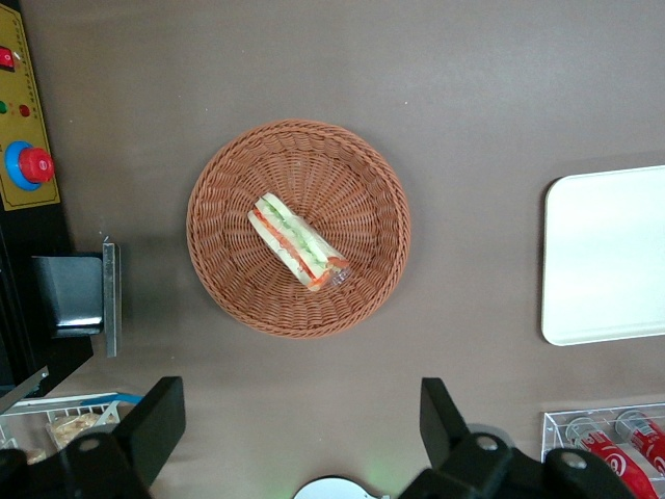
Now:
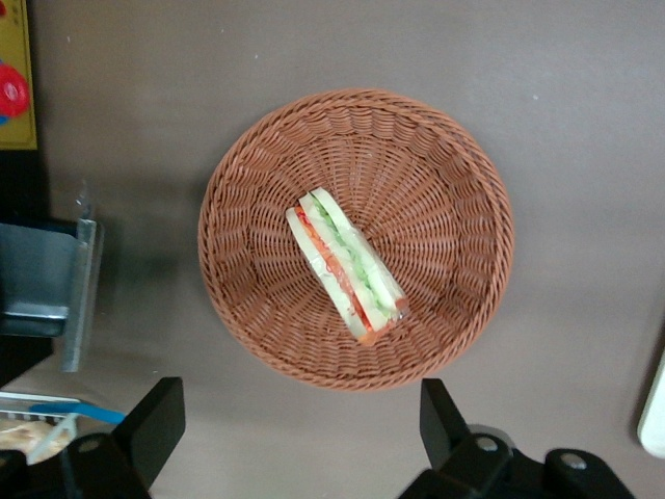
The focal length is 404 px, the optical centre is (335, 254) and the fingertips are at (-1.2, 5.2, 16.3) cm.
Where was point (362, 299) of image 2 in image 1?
[306, 260]
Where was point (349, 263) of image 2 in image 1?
[294, 238]
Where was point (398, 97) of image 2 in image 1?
[306, 121]
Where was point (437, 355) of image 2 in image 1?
[375, 296]
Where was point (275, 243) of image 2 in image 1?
[245, 239]
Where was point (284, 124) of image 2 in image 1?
[233, 153]
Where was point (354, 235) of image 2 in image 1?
[295, 220]
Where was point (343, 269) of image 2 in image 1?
[291, 244]
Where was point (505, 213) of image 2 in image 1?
[397, 187]
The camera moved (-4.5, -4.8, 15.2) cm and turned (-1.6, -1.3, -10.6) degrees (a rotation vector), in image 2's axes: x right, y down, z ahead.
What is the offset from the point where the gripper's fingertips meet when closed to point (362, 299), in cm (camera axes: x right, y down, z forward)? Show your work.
Match in image 1: (306, 260)
Lens distortion: small
Corrected for the turn = (306, 260) rotated by (1.6, 1.3, 10.6) degrees = (316, 244)
Parallax in y = 244 - 299 = -55 px
Pixels from centre = 244 - 254 = -10 px
Depth = (focal length * move down - pixels from centre * move ahead) / parallax = (404 * (-4.8) - (-10) * 15.2) / (-55) = (-1939.2 - (-152)) / (-55) = -1787.2 / (-55) = 32.5 cm
Right of the camera = (x - centre x) * depth / focal length = (362 - 335) * 32.5 / 404 = 2.2 cm
Down from the camera = (y - centre y) * depth / focal length = (299 - 254) * 32.5 / 404 = 3.6 cm
From the fingertips = (right, down, depth) - fingertips = (2.2, 3.6, 32.5) - (-1.2, 5.2, 16.3) = (3.4, -1.6, 16.2) cm
Is that point where the fingertips would close? no
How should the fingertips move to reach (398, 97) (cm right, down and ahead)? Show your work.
Match in image 1: (306, 121)
Lens distortion: small
Corrected for the turn = (306, 121) rotated by (1.6, 1.3, 10.6) degrees = (341, 106)
Parallax in x = 341 - 398 = -57 px
Pixels from centre = 341 - 335 = 6 px
Depth = (focal length * move right - pixels from centre * move ahead) / parallax = (404 * (-4.5) - 6 * 15.2) / (-57) = (-1818 - 91.2) / (-57) = -1909.2 / (-57) = 33.5 cm
Right of the camera = (x - centre x) * depth / focal length = (398 - 335) * 33.5 / 404 = 5.2 cm
Down from the camera = (y - centre y) * depth / focal length = (97 - 254) * 33.5 / 404 = -13.0 cm
From the fingertips = (right, down, depth) - fingertips = (5.2, -13.0, 33.5) - (-1.2, 5.2, 16.3) = (6.4, -18.2, 17.2) cm
Is that point where the fingertips would close? no
